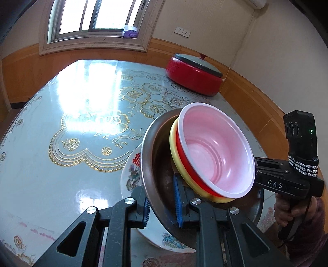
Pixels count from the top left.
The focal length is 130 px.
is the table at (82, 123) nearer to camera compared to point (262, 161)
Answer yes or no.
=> no
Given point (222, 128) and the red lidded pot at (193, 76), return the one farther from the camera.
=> I think the red lidded pot at (193, 76).
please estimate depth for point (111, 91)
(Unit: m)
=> Roughly 0.381 m.
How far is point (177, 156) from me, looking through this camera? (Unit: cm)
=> The depth is 11.0 cm.
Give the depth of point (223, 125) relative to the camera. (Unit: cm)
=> I'd estimate 16.3 cm.
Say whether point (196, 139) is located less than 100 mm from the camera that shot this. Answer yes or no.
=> no
